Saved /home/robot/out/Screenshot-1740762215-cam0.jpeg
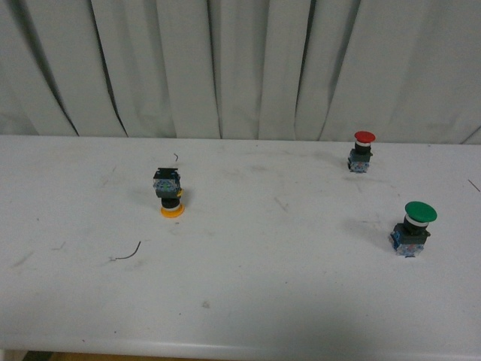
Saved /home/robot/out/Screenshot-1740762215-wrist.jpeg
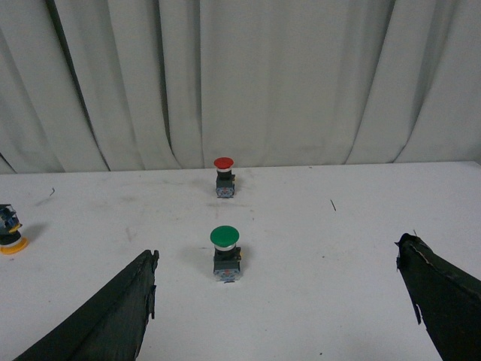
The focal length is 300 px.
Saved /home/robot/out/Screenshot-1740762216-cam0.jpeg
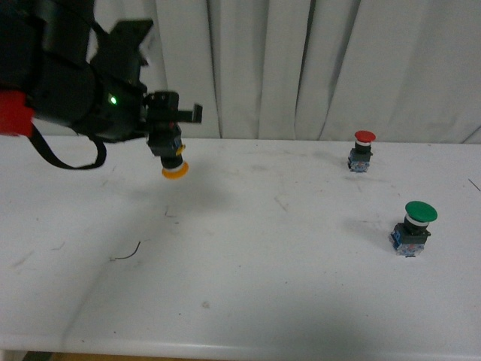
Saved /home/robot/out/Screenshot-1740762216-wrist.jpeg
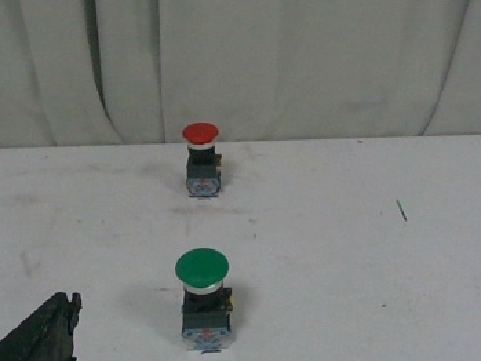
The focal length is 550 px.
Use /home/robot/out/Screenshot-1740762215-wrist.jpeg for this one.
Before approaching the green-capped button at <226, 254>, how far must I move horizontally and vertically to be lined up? 0.028m left; 0.210m down
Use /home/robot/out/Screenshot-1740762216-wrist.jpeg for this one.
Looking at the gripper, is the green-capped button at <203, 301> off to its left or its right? left
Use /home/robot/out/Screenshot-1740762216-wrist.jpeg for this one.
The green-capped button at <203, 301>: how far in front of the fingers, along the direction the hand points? 0.222m
